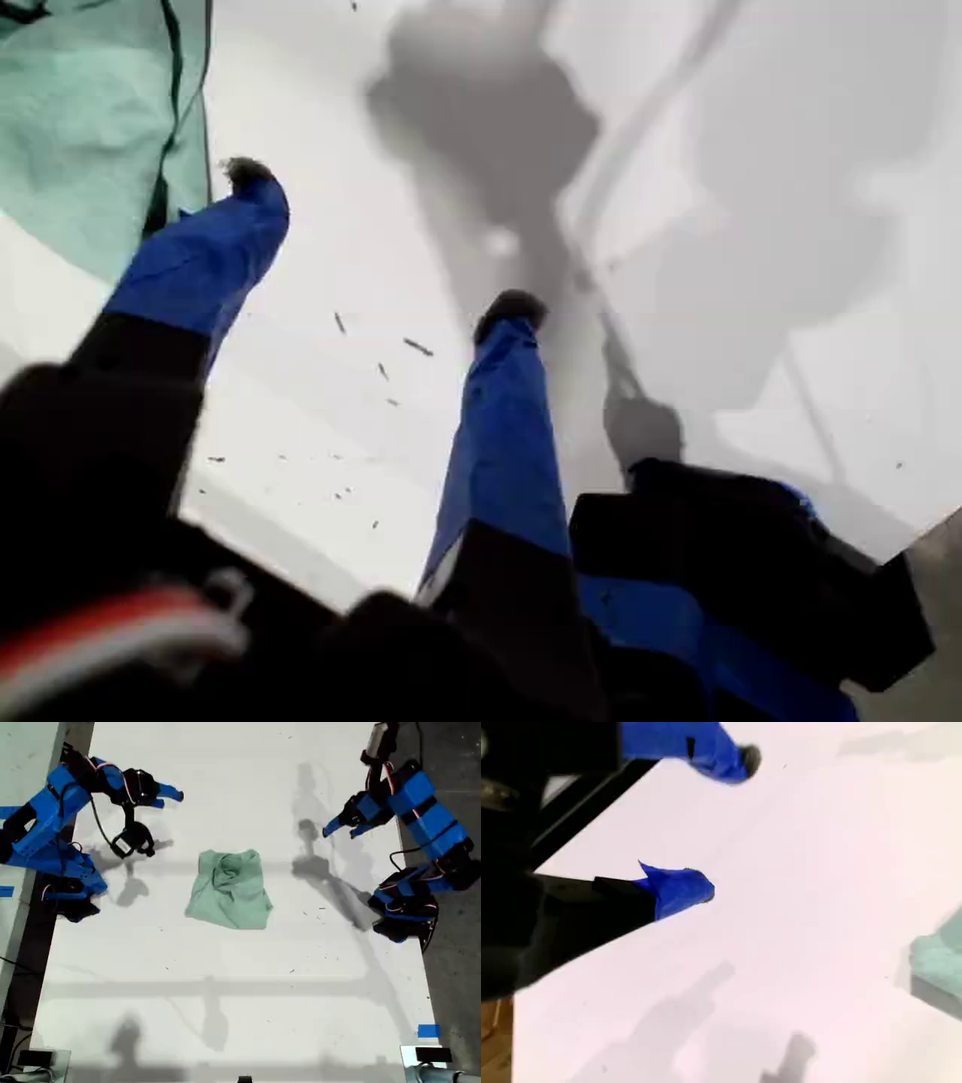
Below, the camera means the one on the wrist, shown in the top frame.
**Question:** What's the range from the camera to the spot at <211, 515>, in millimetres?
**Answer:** About 409 millimetres.

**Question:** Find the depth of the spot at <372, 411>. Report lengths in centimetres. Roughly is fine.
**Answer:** About 33 centimetres.

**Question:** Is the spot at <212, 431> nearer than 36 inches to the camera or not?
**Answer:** Yes.

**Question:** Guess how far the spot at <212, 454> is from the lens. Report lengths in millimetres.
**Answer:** About 383 millimetres.

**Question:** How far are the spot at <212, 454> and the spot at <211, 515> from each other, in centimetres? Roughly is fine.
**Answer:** About 5 centimetres.

